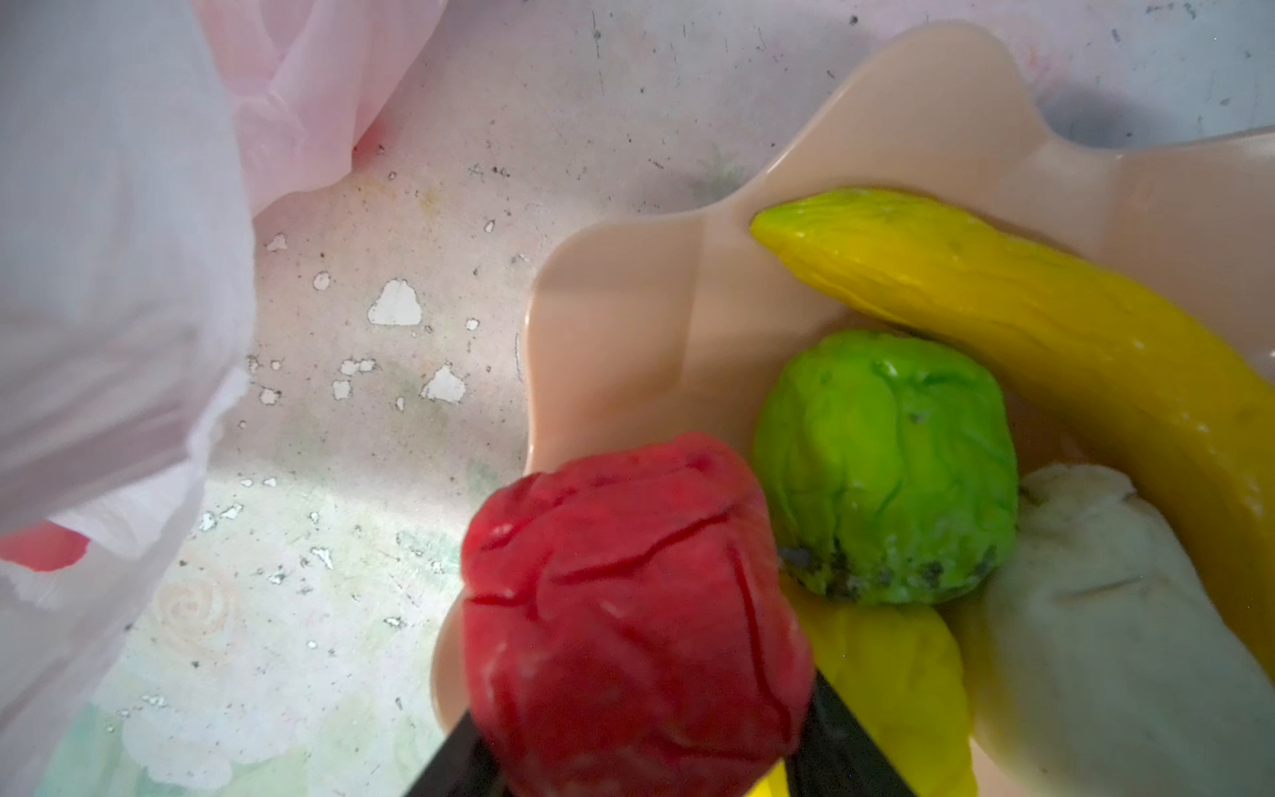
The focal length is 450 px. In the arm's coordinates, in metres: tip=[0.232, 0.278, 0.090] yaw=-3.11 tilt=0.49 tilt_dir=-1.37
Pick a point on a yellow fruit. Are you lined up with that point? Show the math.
Yellow fruit: pixel (891, 675)
Spot straight below the gripper: (642, 671)
Offset right in the image ≈ 0.056 m
Offset up in the image ≈ -0.006 m
Image right, in the arm's axes = (cos(yaw), sin(yaw)) = (cos(-3.11), sin(-3.11)) = (-1.000, -0.032)
Image up, in the arm's axes = (-sin(yaw), cos(yaw)) = (0.032, -1.000)
Move = offset right * image right + offset up * image up = 0.056 * (-1.000, -0.032) + (-0.006) * (0.032, -1.000) = (-0.056, 0.004) m
New position = tip + move = (0.232, 0.278) + (-0.056, 0.004) = (0.176, 0.282) m
Length of the move = sqrt((-0.056)^2 + 0.004^2) = 0.056 m
Lined up (within 0.02 m)? 0.056 >= 0.02, so no
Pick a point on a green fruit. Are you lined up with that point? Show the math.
Green fruit: pixel (884, 469)
Spot straight below the gripper: (642, 671)
Offset right in the image ≈ 0.050 m
Offset up in the image ≈ 0.039 m
Image right, in the arm's axes = (cos(yaw), sin(yaw)) = (cos(-3.11), sin(-3.11)) = (-1.000, -0.032)
Image up, in the arm's axes = (-sin(yaw), cos(yaw)) = (0.032, -1.000)
Move = offset right * image right + offset up * image up = 0.050 * (-1.000, -0.032) + 0.039 * (0.032, -1.000) = (-0.049, -0.041) m
New position = tip + move = (0.232, 0.278) + (-0.049, -0.041) = (0.183, 0.237) m
Length of the move = sqrt((-0.049)^2 + (-0.041)^2) = 0.064 m
Lined up (within 0.02 m)? 0.064 >= 0.02, so no
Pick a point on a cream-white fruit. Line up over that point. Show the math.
Cream-white fruit: pixel (1104, 622)
Spot straight below the gripper: (642, 671)
Offset right in the image ≈ 0.102 m
Offset up in the image ≈ 0.007 m
Image right, in the arm's axes = (cos(yaw), sin(yaw)) = (cos(-3.11), sin(-3.11)) = (-1.000, -0.032)
Image up, in the arm's axes = (-sin(yaw), cos(yaw)) = (0.032, -1.000)
Move = offset right * image right + offset up * image up = 0.102 * (-1.000, -0.032) + 0.007 * (0.032, -1.000) = (-0.102, -0.010) m
New position = tip + move = (0.232, 0.278) + (-0.102, -0.010) = (0.130, 0.268) m
Length of the move = sqrt((-0.102)^2 + (-0.010)^2) = 0.102 m
Lined up before the move (within 0.02 m)? 0.102 >= 0.02, so no
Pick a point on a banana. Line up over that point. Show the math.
Banana: pixel (1034, 330)
Spot straight below the gripper: (642, 671)
Offset right in the image ≈ 0.092 m
Offset up in the image ≈ 0.069 m
Image right, in the arm's axes = (cos(yaw), sin(yaw)) = (cos(-3.11), sin(-3.11)) = (-1.000, -0.032)
Image up, in the arm's axes = (-sin(yaw), cos(yaw)) = (0.032, -1.000)
Move = offset right * image right + offset up * image up = 0.092 * (-1.000, -0.032) + 0.069 * (0.032, -1.000) = (-0.090, -0.072) m
New position = tip + move = (0.232, 0.278) + (-0.090, -0.072) = (0.142, 0.206) m
Length of the move = sqrt((-0.090)^2 + (-0.072)^2) = 0.115 m
Lined up before the move (within 0.02 m)? 0.115 >= 0.02, so no
